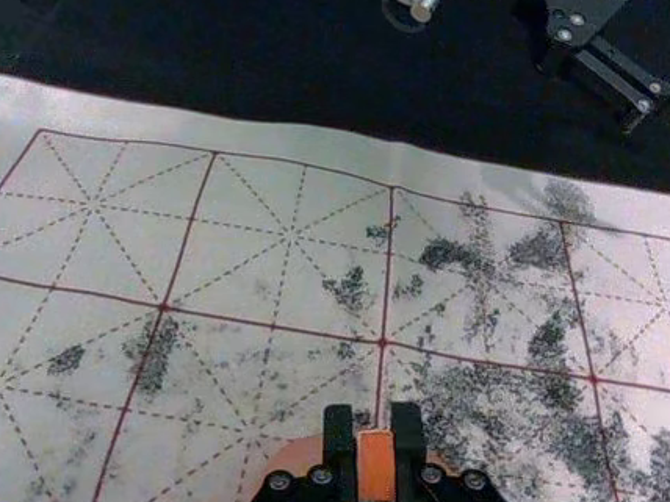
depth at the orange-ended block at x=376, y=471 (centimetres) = 15.4
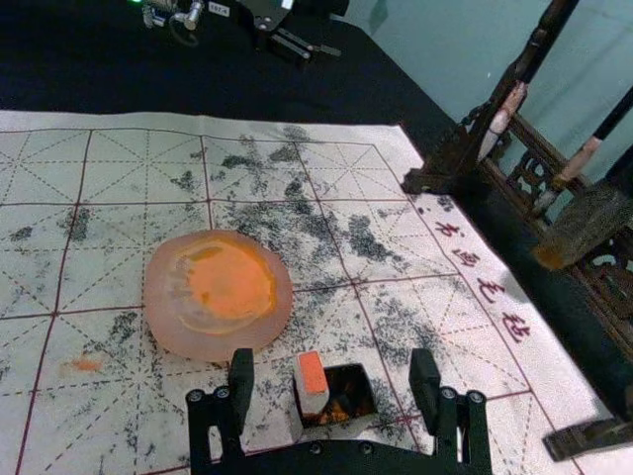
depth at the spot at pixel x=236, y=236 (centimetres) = 28.9
